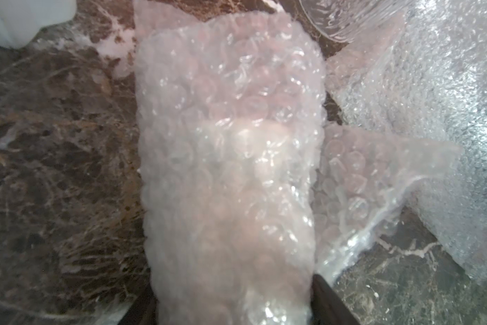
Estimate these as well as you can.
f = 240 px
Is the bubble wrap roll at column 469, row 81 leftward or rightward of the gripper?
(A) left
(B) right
(B) right

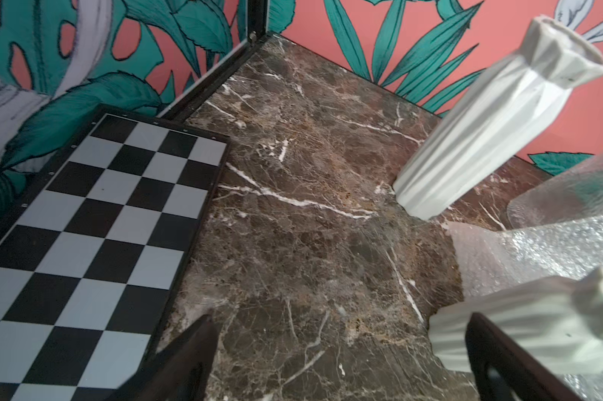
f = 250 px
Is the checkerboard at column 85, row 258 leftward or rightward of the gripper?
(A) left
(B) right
(A) left

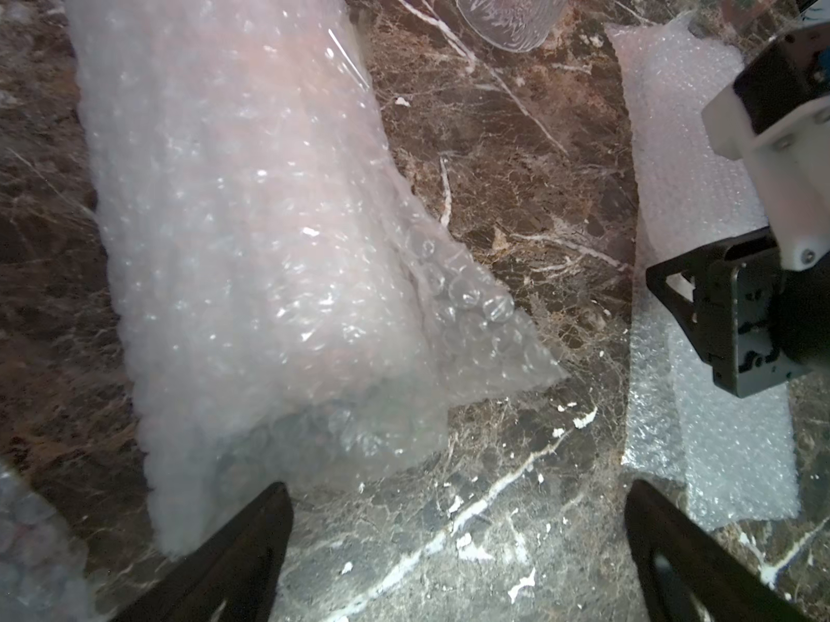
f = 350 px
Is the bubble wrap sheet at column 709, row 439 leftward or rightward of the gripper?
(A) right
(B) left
(A) right

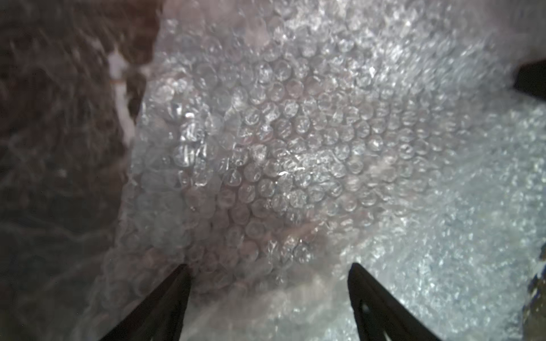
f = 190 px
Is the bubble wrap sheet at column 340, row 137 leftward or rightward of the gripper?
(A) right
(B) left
(A) right

